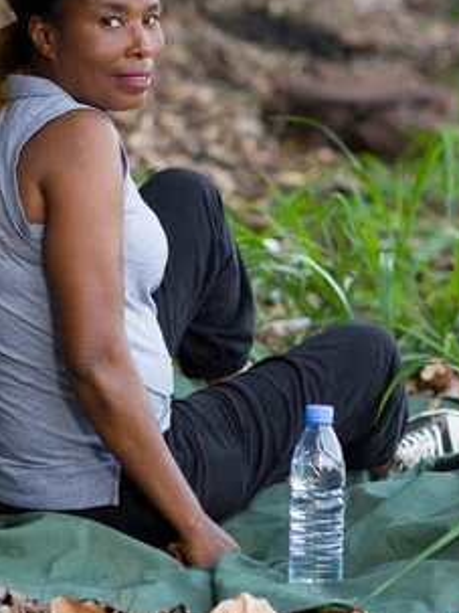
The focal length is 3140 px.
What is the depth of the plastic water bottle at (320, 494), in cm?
643.4
